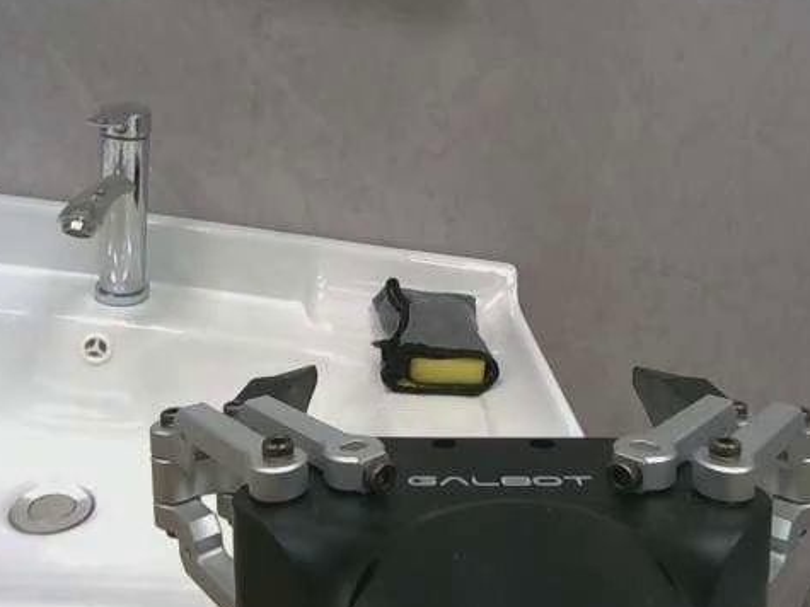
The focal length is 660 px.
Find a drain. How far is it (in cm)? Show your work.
Location: (48, 510)
Edges: (11, 508), (92, 508)
Span in the image = 92 − 11 = 81 px
True span ≈ 6.2 cm
Depth = focal length × true span ÷ span in the image = 660 × 6.2 ÷ 81 = 50.5 cm
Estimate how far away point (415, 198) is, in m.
0.709
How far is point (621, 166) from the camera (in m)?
0.725
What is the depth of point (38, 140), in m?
0.648
